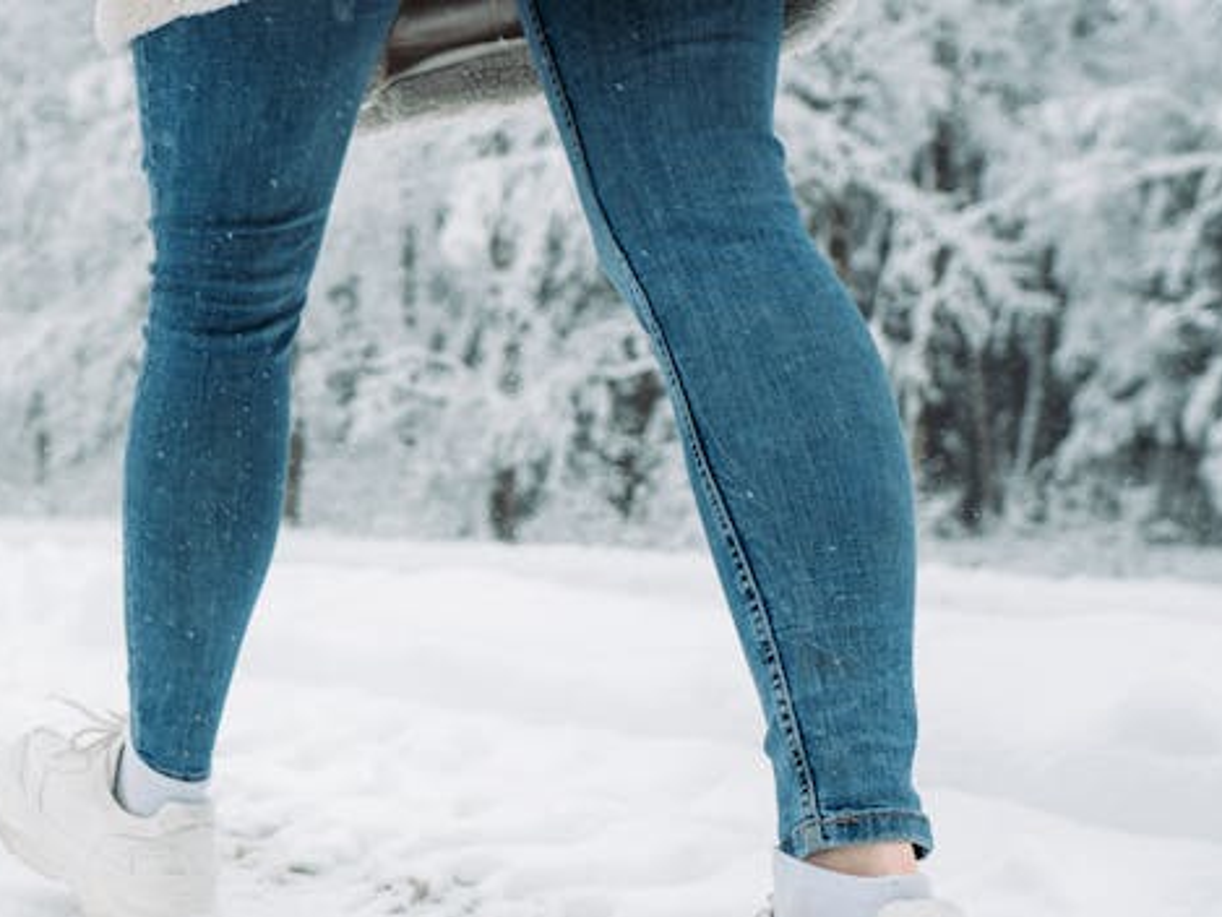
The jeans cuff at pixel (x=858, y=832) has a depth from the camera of 118.1 cm.
